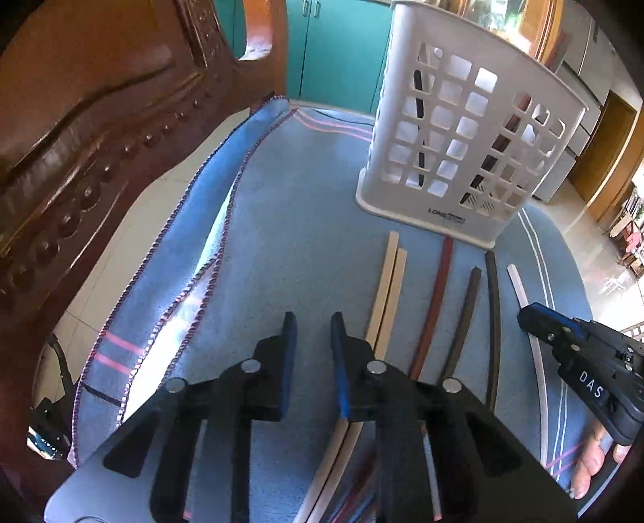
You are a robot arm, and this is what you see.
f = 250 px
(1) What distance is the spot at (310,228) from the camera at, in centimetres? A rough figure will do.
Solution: around 16 cm
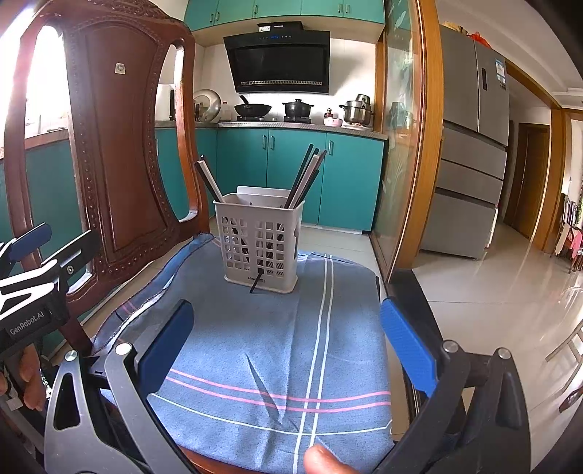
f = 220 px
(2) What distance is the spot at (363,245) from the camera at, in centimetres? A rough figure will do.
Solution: around 156 cm
